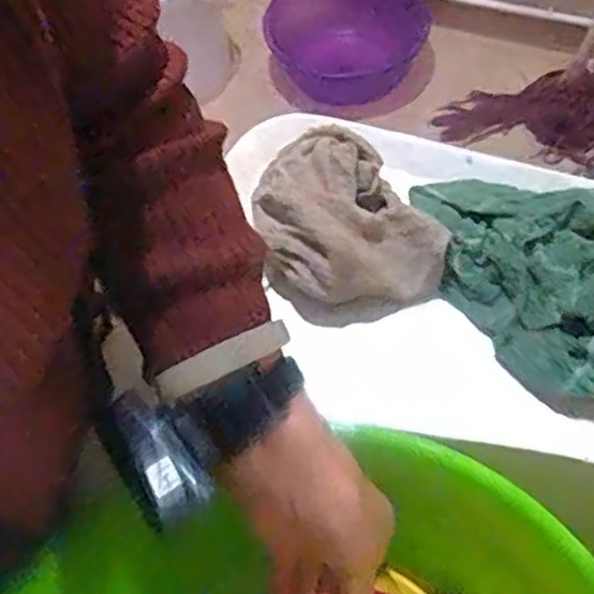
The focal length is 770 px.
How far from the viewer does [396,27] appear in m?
1.811

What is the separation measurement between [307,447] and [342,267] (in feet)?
0.462

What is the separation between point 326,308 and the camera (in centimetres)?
52.5

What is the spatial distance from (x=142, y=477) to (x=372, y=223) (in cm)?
23.0

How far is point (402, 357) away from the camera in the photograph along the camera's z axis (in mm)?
1036

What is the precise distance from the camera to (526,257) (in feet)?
1.689

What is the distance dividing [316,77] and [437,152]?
138.8cm

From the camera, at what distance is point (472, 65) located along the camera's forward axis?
1908 mm

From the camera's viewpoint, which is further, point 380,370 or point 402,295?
point 380,370

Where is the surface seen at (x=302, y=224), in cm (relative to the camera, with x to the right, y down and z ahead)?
(0.5, -4.9, 50.9)

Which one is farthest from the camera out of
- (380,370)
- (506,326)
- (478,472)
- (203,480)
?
(380,370)

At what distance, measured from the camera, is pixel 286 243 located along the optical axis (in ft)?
1.695

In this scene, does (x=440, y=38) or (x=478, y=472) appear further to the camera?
(x=440, y=38)

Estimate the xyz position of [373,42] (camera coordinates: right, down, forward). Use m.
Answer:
(0.187, -0.616, 1.808)

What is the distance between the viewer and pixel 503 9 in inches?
71.73

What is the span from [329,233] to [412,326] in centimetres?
54.7

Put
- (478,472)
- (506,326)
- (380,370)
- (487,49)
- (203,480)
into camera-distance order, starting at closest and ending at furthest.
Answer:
(203,480)
(478,472)
(506,326)
(380,370)
(487,49)

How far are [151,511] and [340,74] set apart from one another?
62.63 inches

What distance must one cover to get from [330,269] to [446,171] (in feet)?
0.458

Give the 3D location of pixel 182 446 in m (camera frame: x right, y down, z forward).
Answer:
(-0.056, 0.073, 0.396)

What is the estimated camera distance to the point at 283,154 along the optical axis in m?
0.538

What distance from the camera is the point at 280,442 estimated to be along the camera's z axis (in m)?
0.410
